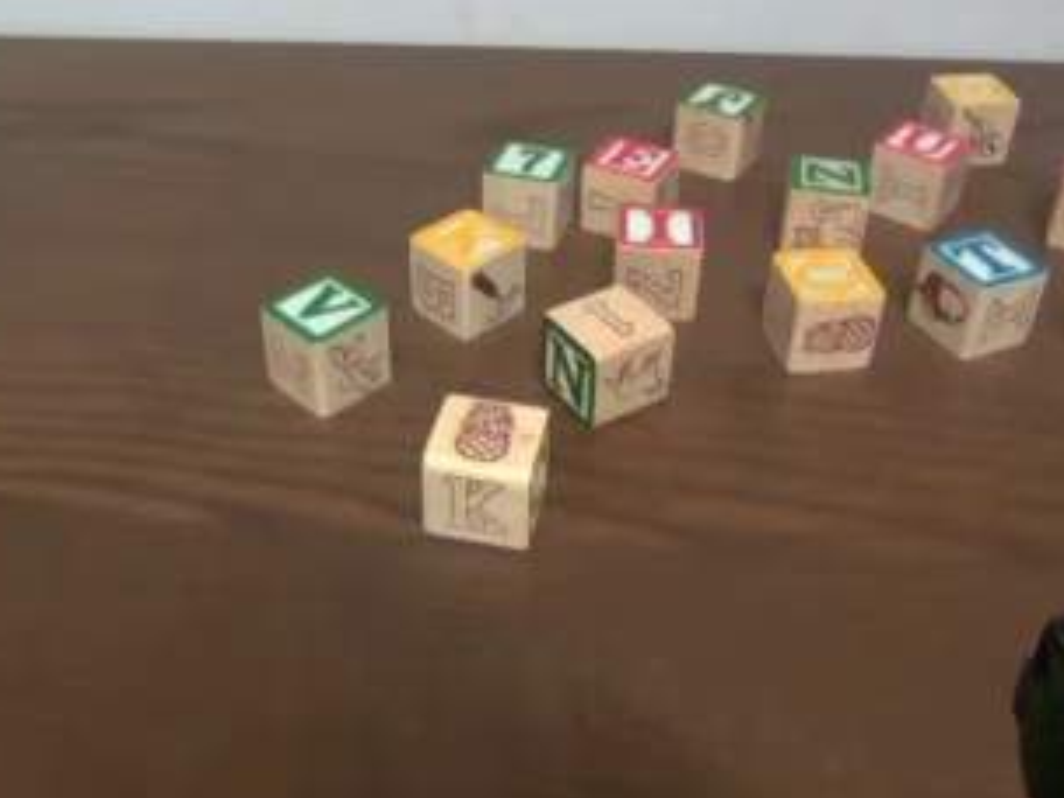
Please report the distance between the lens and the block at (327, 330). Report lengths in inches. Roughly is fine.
About 14in from the camera.
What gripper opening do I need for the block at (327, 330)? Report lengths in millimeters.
43mm wide.
